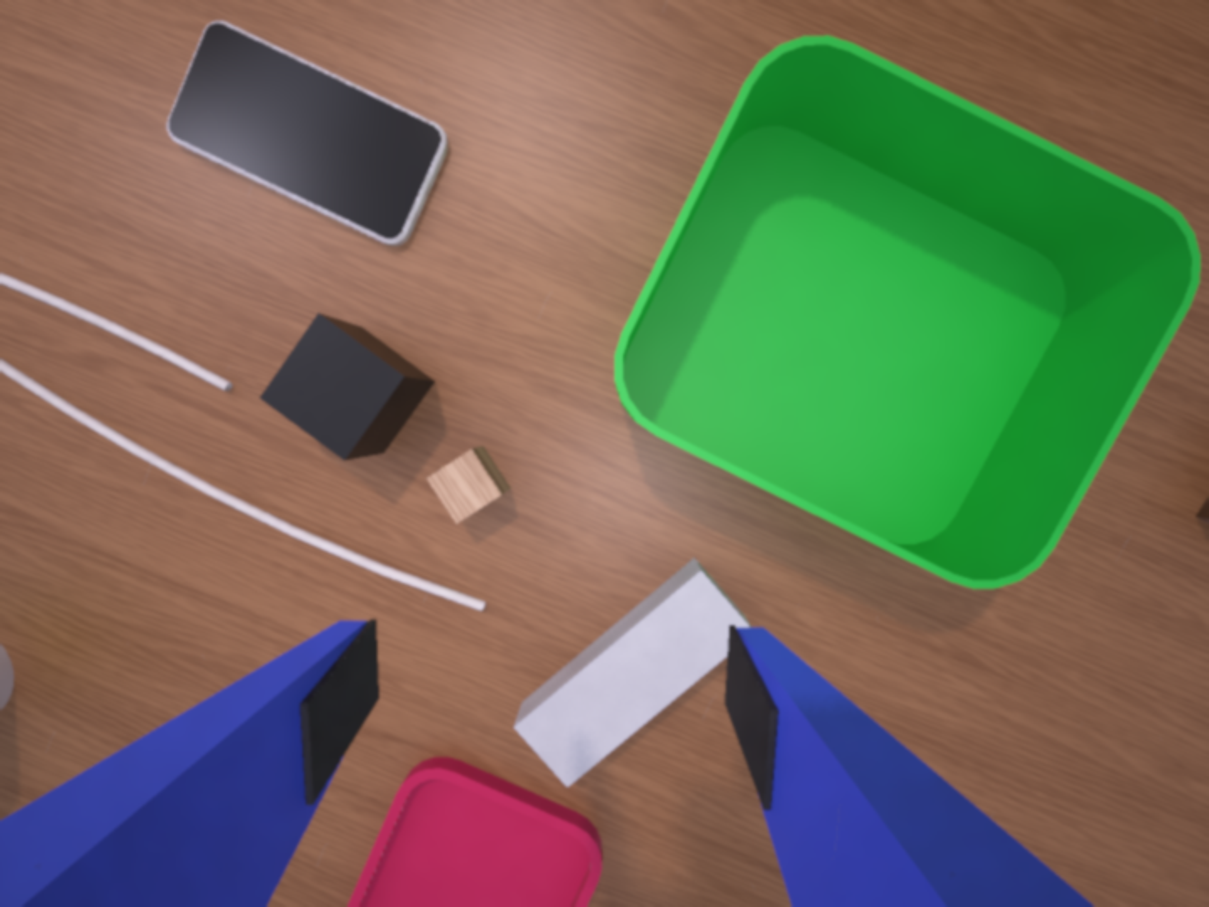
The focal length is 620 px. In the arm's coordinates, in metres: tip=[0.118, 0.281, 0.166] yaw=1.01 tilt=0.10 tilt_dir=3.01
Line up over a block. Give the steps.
Block: at (630, 672)
Going straight down, the gripper lands at: (595, 503)
Gap right in the picture: about 0.022 m
Gap up in the picture: about -0.084 m
Picture right, in the arm's axes = (cos(yaw), sin(yaw)) = (cos(1.01), sin(1.01)) = (0.532, 0.847)
Picture up, in the arm's axes = (-sin(yaw), cos(yaw)) = (-0.847, 0.532)
Move = gap right * picture right + gap up * picture up = 0.022 * (0.532, 0.847) + (-0.084) * (-0.847, 0.532) = (0.083, -0.026) m
New position = tip + move = (0.118, 0.281) + (0.083, -0.026) = (0.201, 0.255) m
Distance to move = sqrt(0.083^2 + (-0.026)^2) = 0.087 m
Lined up before the move (within 0.02 m)? 0.087 >= 0.02, so no
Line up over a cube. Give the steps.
Cube: at (469, 482)
Going straight down, the gripper lands at: (595, 503)
Gap right in the picture: about -0.064 m
Gap up in the picture: about 0.013 m
Picture right, in the arm's axes = (cos(yaw), sin(yaw)) = (cos(1.01), sin(1.01)) = (0.532, 0.847)
Picture up, in the arm's axes = (-sin(yaw), cos(yaw)) = (-0.847, 0.532)
Move = gap right * picture right + gap up * picture up = -0.064 * (0.532, 0.847) + 0.013 * (-0.847, 0.532) = (-0.045, -0.047) m
New position = tip + move = (0.118, 0.281) + (-0.045, -0.047) = (0.073, 0.234) m
Distance to move = sqrt((-0.045)^2 + (-0.047)^2) = 0.065 m
Lined up before the move (within 0.02 m)? 0.065 >= 0.02, so no
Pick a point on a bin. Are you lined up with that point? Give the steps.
Bin: at (904, 313)
Going straight down, the gripper lands at: (595, 503)
Gap right in the picture: about 0.163 m
Gap up in the picture: about 0.108 m
Picture right, in the arm's axes = (cos(yaw), sin(yaw)) = (cos(1.01), sin(1.01)) = (0.532, 0.847)
Picture up, in the arm's axes = (-sin(yaw), cos(yaw)) = (-0.847, 0.532)
Move = gap right * picture right + gap up * picture up = 0.163 * (0.532, 0.847) + 0.108 * (-0.847, 0.532) = (-0.005, 0.196) m
New position = tip + move = (0.118, 0.281) + (-0.005, 0.196) = (0.113, 0.477) m
Distance to move = sqrt((-0.005)^2 + 0.196^2) = 0.196 m
Lined up (within 0.02 m)? 0.196 >= 0.02, so no
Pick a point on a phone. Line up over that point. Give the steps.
Phone: at (308, 133)
Going straight down, the gripper lands at: (595, 503)
Gap right in the picture: about -0.156 m
Gap up in the picture: about 0.195 m
Picture right, in the arm's axes = (cos(yaw), sin(yaw)) = (cos(1.01), sin(1.01)) = (0.532, 0.847)
Picture up, in the arm's axes = (-sin(yaw), cos(yaw)) = (-0.847, 0.532)
Move = gap right * picture right + gap up * picture up = -0.156 * (0.532, 0.847) + 0.195 * (-0.847, 0.532) = (-0.248, -0.028) m
New position = tip + move = (0.118, 0.281) + (-0.248, -0.028) = (-0.130, 0.253) m
Distance to move = sqrt((-0.248)^2 + (-0.028)^2) = 0.250 m
Lined up before the move (within 0.02 m)? 0.250 >= 0.02, so no
